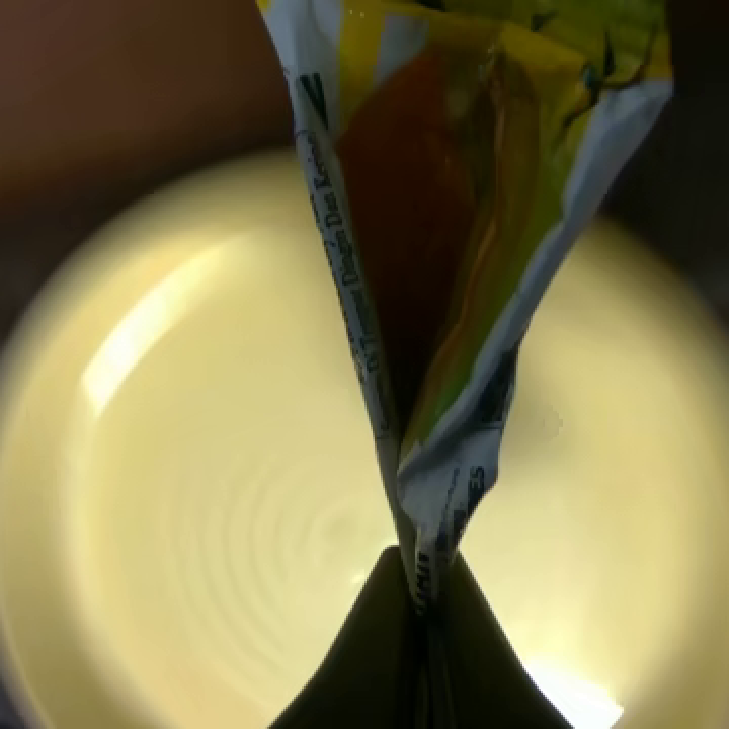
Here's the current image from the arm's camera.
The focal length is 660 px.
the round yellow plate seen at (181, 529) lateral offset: 0.057 m to the left
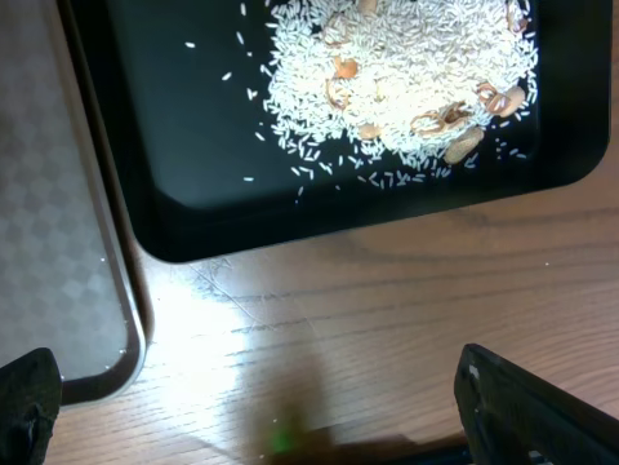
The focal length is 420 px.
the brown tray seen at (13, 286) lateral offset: 0.159 m to the left
